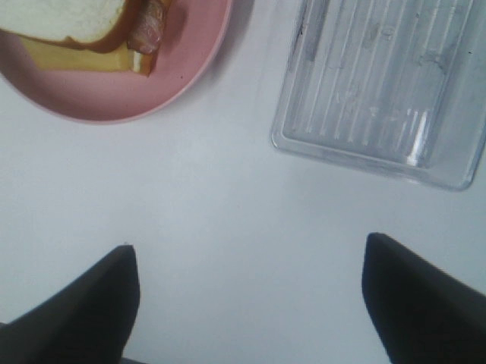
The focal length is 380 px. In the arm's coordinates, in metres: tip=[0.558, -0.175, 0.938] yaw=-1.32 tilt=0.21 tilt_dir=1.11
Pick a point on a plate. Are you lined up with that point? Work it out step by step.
Plate: at (114, 103)
Where the gripper would land: (275, 153)
Gap right in the image: about -0.131 m
Gap up in the image: about 0.037 m
Image right, in the arm's axes = (cos(yaw), sin(yaw)) = (cos(-1.32), sin(-1.32)) = (0.248, -0.969)
Image up, in the arm's axes = (-sin(yaw), cos(yaw)) = (0.969, 0.248)
Move = gap right * image right + gap up * image up = -0.131 * (0.248, -0.969) + 0.037 * (0.969, 0.248) = (0.003, 0.136) m
Goal = tip + move = (0.558, -0.175) + (0.003, 0.136) = (0.561, -0.039) m
Length of the move = sqrt(0.003^2 + 0.136^2) = 0.136 m
Lined up (within 0.02 m)? 0.136 >= 0.02, so no
